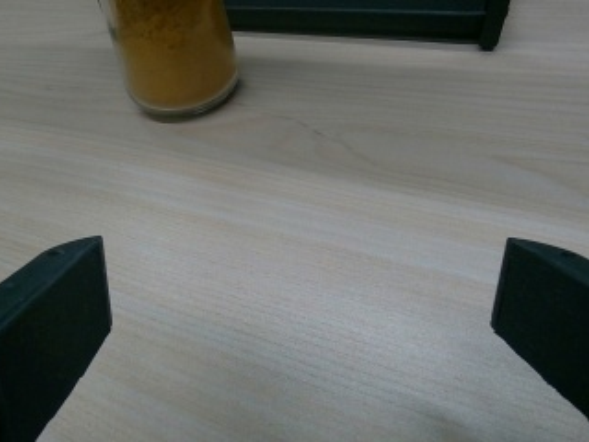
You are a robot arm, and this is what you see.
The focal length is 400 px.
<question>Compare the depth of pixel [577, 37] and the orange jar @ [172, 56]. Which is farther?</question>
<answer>pixel [577, 37]</answer>
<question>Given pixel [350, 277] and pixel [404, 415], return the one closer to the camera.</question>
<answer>pixel [404, 415]</answer>
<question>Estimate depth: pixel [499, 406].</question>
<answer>6.2 inches</answer>
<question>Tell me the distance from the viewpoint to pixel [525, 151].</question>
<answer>9.7 inches</answer>
